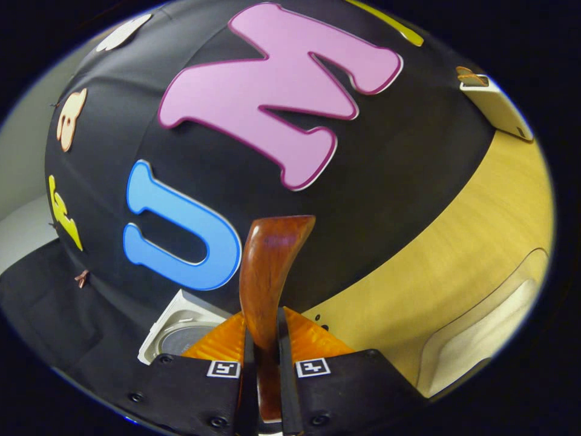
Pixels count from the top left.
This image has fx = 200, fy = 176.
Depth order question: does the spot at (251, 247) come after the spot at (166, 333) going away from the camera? Nope.
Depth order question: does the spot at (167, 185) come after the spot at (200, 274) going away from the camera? Nope.
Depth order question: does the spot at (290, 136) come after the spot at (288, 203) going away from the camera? Nope.
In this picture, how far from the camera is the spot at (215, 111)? 243 mm.
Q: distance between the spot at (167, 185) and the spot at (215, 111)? I get 179 mm.
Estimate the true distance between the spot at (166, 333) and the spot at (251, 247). I'd say 287 mm.
